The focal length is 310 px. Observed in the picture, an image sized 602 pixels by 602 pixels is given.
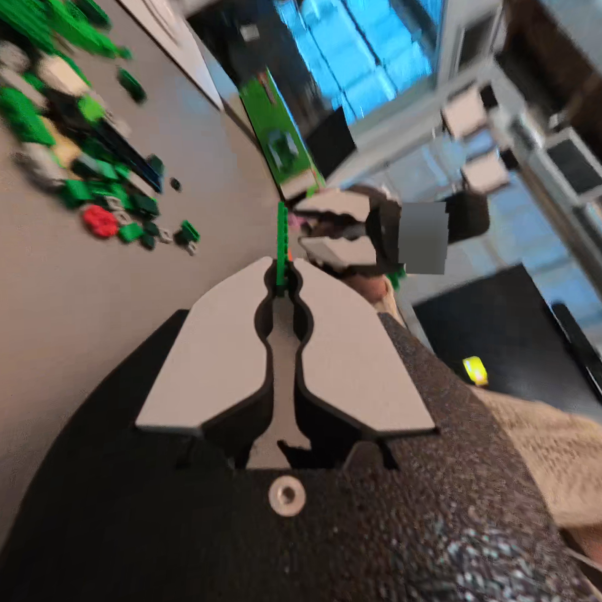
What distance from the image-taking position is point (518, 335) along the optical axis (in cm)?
274.8

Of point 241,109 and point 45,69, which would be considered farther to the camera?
point 241,109

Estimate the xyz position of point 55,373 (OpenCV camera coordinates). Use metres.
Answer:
(-0.084, 0.024, 0.101)

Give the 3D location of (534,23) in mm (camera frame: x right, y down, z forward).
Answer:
(2420, -2913, 3186)

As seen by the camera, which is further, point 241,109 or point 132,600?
point 241,109

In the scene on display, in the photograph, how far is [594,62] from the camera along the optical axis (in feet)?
7.322

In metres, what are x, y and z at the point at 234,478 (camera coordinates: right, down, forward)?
(-0.012, 0.030, 0.053)

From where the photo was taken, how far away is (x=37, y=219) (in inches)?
4.50

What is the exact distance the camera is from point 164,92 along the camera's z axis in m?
0.280

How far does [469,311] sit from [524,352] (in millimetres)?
515

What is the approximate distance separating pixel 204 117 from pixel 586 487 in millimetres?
526

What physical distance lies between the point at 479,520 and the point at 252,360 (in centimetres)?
5.2

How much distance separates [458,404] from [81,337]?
0.127 meters

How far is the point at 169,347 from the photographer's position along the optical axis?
8.1cm

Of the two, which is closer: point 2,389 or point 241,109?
point 2,389

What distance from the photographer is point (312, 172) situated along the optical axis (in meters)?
0.548

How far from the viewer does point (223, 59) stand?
119.94 inches

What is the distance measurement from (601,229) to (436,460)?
420.8 centimetres

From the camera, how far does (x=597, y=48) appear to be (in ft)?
7.088

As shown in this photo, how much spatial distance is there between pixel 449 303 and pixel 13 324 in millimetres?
3166

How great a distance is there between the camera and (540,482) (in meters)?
0.293

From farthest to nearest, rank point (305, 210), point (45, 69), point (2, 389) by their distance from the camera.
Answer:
point (305, 210), point (45, 69), point (2, 389)

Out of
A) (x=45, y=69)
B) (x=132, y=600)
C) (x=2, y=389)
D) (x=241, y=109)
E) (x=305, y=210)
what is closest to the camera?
(x=132, y=600)
